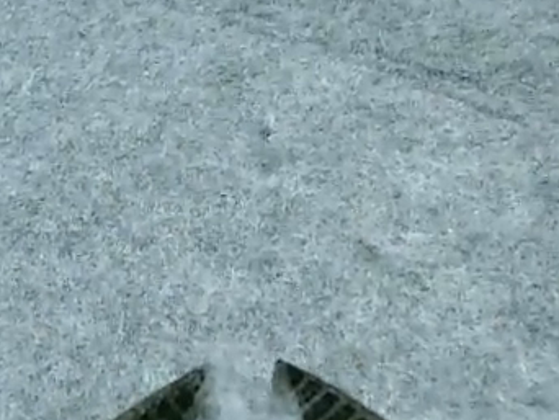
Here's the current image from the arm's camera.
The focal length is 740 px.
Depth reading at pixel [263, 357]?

Approx. 0.184 meters.

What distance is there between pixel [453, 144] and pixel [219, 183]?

Approx. 0.067 meters.

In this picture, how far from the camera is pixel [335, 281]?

Approx. 0.191 meters.

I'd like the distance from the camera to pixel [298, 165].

Approx. 0.213 meters.

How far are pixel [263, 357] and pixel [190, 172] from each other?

Approx. 0.064 meters.

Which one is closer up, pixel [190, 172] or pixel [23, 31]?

Pixel [190, 172].

